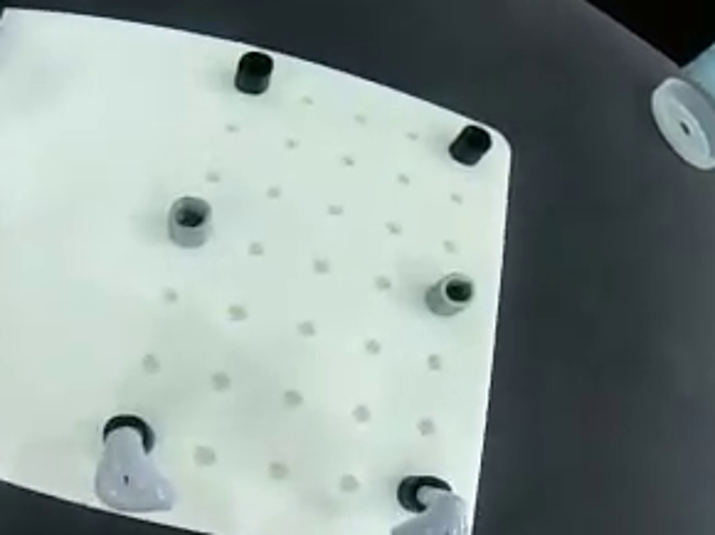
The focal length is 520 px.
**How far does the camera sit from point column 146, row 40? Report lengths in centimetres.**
17

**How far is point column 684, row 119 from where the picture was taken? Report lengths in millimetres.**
274

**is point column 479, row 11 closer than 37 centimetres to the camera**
yes

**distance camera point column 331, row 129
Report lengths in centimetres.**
18

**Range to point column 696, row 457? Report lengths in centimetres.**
18

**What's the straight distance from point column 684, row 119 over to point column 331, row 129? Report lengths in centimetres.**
24

